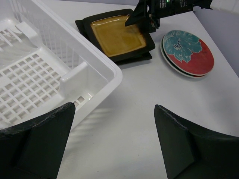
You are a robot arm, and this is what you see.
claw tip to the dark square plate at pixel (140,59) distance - 36.9 cm
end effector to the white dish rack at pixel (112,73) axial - 12.7 cm
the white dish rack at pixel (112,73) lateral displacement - 0.9 cm left
